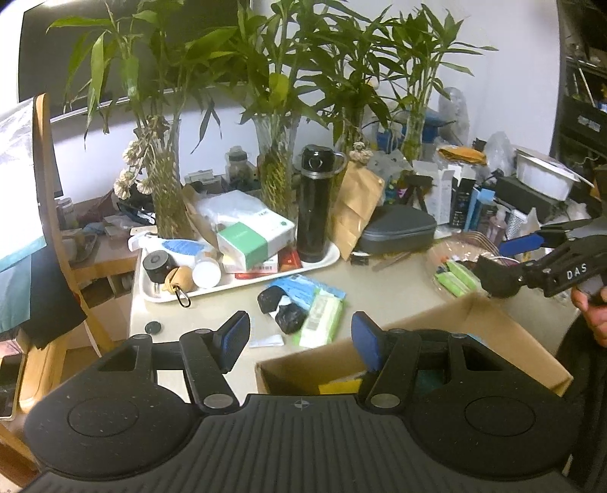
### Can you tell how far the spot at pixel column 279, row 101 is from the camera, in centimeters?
About 43.7cm.

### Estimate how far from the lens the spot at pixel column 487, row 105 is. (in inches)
About 42.6in.

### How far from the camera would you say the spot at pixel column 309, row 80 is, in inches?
About 24.0in.

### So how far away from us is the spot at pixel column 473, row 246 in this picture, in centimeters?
About 62.0cm.

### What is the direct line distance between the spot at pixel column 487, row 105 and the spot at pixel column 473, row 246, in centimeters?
About 103.9cm.

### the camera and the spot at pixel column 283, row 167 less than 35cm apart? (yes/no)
No.

